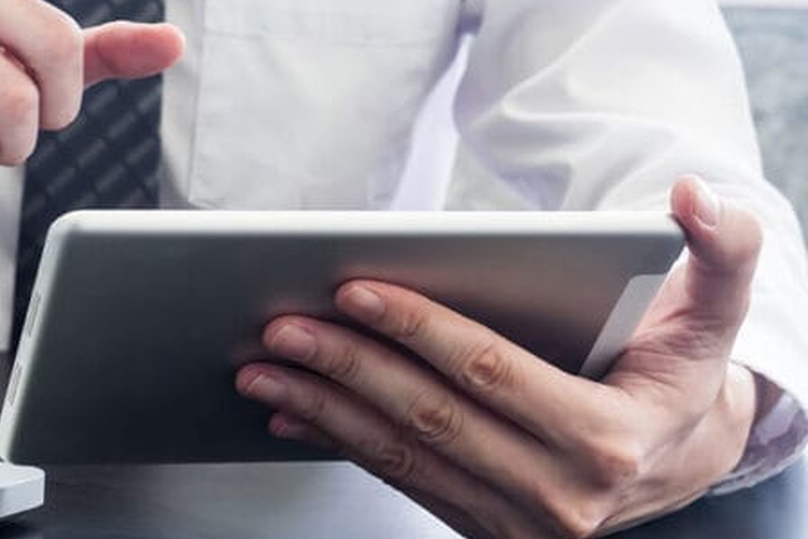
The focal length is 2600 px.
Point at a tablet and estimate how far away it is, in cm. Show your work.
Pixel: (249, 271)
Opposite edges: (17, 363), (682, 244)
Apparent size = sqrt((682 - 17)**2 + (363 - 244)**2) = 676 px
Physical size ~ 18.8 cm
Depth = focal length * physical size / apparent size = 2600 * 18.8 / 676 = 72.3 cm
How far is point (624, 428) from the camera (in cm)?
75.4
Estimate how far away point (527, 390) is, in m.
0.74
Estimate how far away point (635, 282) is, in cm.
72.9
